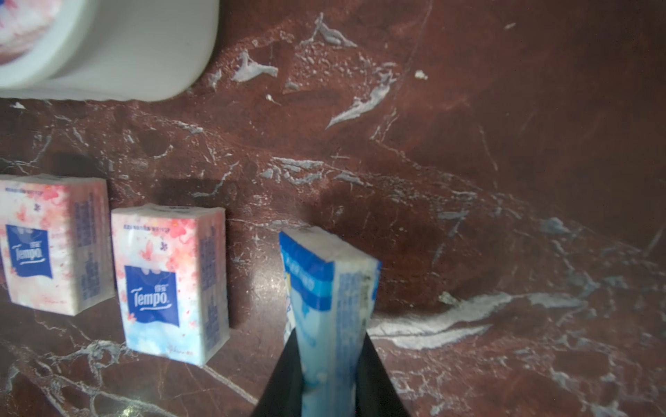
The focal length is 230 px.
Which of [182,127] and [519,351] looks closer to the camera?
[519,351]

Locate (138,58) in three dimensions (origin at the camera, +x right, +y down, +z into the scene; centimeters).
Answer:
(-7.2, -5.2, 8.9)

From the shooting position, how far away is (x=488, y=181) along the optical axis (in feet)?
0.351

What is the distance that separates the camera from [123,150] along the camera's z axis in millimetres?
149

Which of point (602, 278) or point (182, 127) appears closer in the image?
point (602, 278)

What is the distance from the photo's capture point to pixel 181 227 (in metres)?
0.112

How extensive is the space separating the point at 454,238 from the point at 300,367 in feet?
0.284

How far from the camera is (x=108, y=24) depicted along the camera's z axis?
2.84 inches

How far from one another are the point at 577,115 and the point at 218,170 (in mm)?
173

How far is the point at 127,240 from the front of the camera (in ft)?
0.393

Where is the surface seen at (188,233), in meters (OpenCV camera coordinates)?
(-0.066, 0.013, 0.112)

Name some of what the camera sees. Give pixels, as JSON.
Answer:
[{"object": "light blue packet", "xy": [325, 281]}]

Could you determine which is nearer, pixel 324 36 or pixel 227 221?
pixel 324 36

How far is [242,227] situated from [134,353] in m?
0.130

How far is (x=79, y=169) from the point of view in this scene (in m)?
0.159

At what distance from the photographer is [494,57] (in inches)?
3.96

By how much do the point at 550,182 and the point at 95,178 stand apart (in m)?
0.247

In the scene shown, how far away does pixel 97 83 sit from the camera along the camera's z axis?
0.305ft
